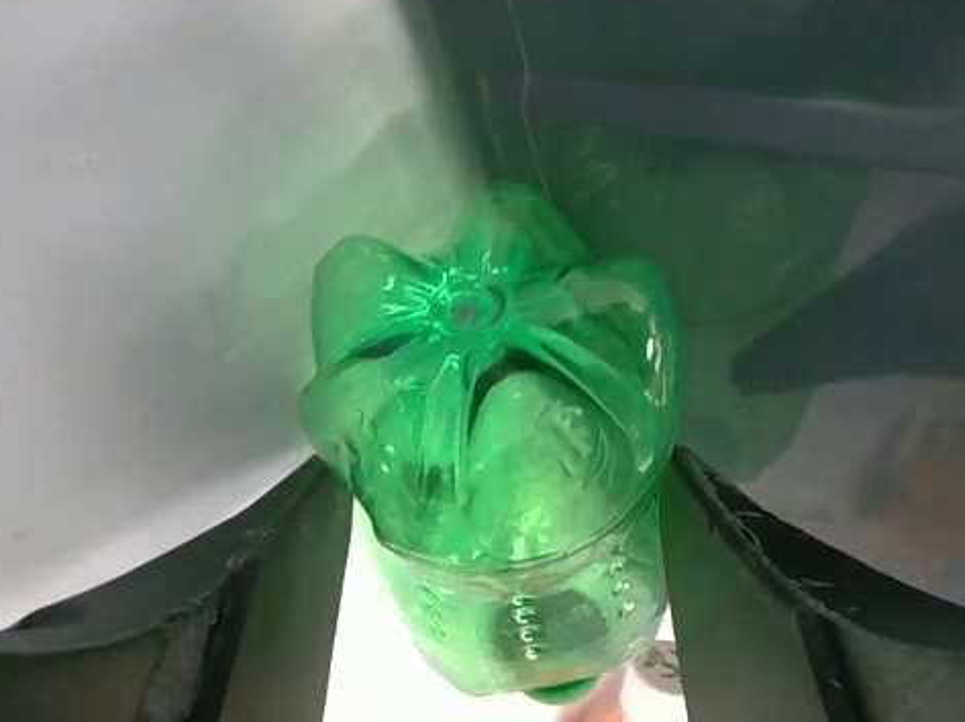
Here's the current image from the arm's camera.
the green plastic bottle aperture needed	6 centimetres
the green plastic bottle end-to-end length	9 centimetres
